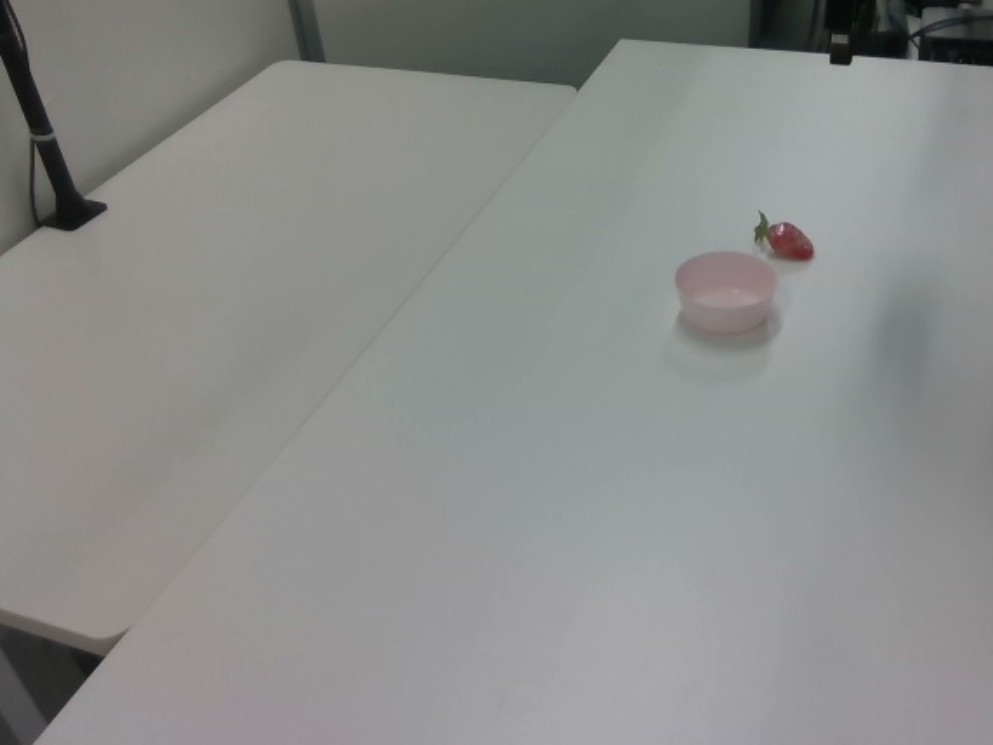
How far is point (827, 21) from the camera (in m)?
1.04
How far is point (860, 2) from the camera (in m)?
1.05
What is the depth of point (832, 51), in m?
1.07
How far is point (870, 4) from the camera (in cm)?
112.9
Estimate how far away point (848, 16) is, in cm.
102.9
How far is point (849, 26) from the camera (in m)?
1.04
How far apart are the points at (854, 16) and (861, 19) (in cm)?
10.2
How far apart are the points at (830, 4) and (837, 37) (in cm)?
4.3
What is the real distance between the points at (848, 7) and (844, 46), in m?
0.05
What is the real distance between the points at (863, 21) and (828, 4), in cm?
13.1
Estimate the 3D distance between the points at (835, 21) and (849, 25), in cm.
1.4
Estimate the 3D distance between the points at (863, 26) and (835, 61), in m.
0.10
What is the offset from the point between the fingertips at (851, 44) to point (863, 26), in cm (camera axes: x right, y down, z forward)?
2.1, -2.6, 2.7
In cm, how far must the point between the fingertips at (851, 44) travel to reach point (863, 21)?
4.4
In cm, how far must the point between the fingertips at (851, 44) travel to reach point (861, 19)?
4.4
